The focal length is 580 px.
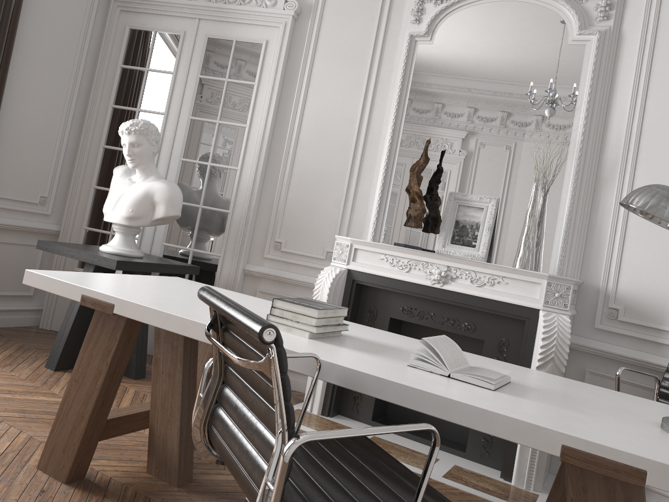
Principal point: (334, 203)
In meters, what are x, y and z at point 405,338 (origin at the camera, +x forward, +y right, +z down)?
(2.45, 0.30, 0.57)

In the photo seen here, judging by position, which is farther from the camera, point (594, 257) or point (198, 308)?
point (594, 257)

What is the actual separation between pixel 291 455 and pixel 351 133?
134 inches

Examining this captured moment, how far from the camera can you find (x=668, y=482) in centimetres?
127

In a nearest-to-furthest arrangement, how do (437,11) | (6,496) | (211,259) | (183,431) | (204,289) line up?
(204,289), (6,496), (183,431), (437,11), (211,259)

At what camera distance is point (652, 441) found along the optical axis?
1451mm

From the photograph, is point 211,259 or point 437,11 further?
point 211,259

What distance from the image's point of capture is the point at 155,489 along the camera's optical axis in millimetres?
2289

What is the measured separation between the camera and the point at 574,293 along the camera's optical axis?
3.46 meters

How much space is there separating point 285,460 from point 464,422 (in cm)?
64

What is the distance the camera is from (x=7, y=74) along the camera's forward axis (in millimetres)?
4027

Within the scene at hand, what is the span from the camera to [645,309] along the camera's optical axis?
3222 millimetres

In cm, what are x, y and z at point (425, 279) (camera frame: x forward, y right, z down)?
(348, 55, 45)

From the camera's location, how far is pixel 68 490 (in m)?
2.15

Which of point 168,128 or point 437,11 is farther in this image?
point 168,128

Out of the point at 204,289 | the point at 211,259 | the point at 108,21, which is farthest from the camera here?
the point at 108,21

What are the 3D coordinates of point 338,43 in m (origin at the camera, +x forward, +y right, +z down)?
(4.38, 0.03, -1.22)

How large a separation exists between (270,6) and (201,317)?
10.2ft

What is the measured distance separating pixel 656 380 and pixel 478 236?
1.26 meters

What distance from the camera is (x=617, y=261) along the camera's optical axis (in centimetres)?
335

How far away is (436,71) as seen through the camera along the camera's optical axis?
160 inches

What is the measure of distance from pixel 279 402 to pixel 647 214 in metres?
1.39

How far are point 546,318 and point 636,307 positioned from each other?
0.60m
